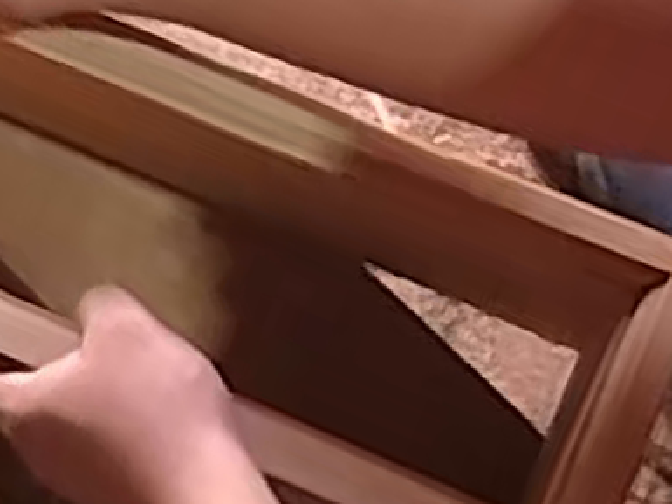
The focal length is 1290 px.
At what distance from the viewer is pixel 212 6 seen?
49.1 cm

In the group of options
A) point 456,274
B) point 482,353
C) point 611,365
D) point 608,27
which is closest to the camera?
point 608,27

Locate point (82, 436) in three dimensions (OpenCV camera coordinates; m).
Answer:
(-0.093, 0.068, 0.466)

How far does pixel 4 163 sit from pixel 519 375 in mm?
327

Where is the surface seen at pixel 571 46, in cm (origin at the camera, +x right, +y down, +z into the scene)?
(7.9, -7.0, 44.5)

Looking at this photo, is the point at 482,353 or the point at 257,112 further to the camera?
the point at 482,353

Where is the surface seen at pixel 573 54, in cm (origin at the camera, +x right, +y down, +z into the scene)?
(8.0, -6.7, 44.6)

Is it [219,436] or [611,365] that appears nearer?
[219,436]

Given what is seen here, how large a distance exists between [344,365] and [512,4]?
0.232m

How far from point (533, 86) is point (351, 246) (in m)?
0.193

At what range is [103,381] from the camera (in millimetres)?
468

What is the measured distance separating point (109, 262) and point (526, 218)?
8.88 inches

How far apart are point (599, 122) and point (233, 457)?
0.174 metres

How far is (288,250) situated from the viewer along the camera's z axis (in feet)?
2.070

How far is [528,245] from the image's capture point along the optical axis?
1.731 ft

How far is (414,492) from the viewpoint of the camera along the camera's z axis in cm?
48.7

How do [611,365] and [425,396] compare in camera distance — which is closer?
[611,365]

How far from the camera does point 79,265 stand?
2.113 ft

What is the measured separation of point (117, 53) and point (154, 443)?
17.6 cm

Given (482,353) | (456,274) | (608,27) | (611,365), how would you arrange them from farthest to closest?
1. (482,353)
2. (456,274)
3. (611,365)
4. (608,27)

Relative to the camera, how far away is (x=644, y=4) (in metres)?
0.434

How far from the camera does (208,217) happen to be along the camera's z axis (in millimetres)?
638

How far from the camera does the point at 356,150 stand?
20.65 inches
